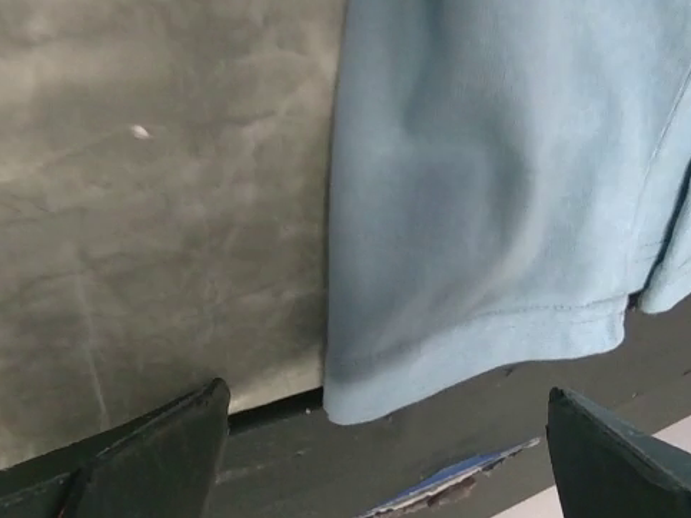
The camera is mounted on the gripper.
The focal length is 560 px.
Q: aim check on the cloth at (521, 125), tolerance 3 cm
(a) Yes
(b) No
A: b
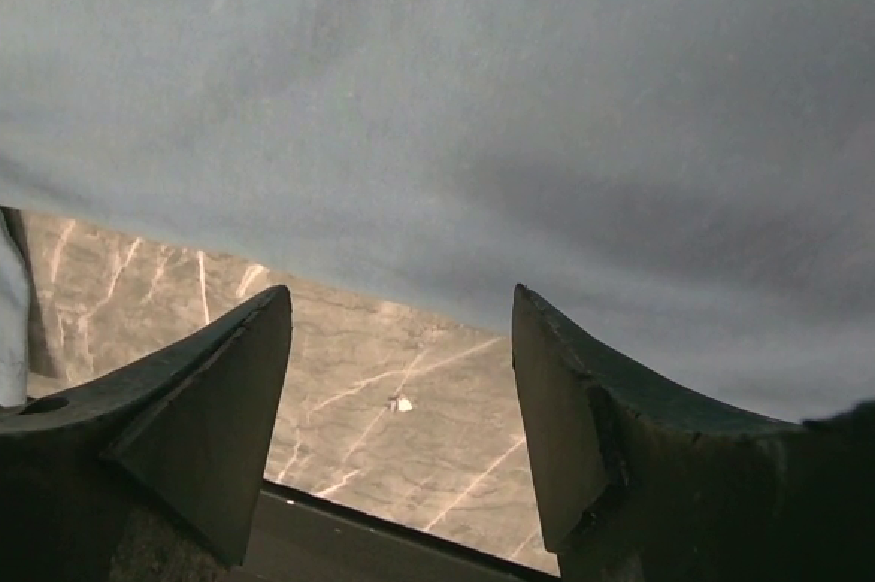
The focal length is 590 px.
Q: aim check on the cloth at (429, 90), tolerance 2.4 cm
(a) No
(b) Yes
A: b
